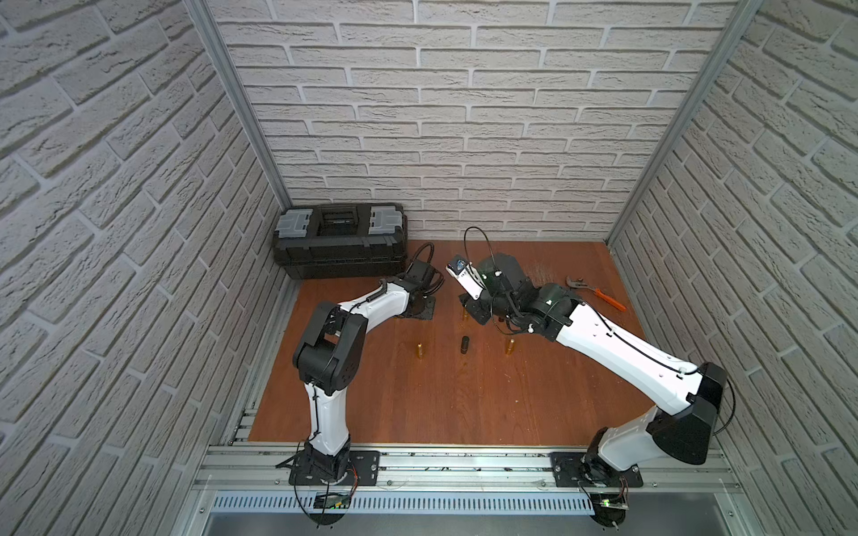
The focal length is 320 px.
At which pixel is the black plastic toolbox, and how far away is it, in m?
(344, 239), 0.982 m
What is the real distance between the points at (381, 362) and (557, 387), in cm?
49.5
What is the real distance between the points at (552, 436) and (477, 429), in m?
0.188
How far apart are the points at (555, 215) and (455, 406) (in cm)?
76.2
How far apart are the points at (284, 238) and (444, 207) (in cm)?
53.6
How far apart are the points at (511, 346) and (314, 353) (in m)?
0.560
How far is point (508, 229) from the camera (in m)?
1.235
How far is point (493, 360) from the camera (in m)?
0.929
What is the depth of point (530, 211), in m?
1.179
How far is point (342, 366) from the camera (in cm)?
51.0
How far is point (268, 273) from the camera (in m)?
1.040
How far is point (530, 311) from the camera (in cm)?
51.7
